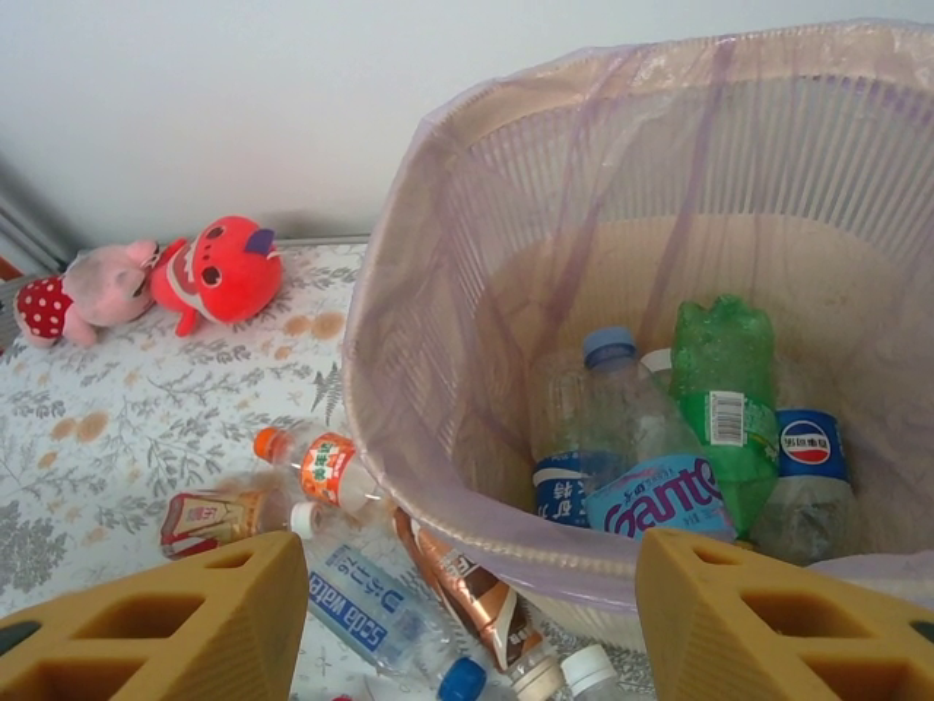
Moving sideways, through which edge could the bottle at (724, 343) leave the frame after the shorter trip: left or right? Right.
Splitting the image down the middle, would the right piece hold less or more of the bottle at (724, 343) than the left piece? More.
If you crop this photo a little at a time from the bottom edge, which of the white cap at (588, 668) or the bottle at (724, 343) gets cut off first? The white cap.
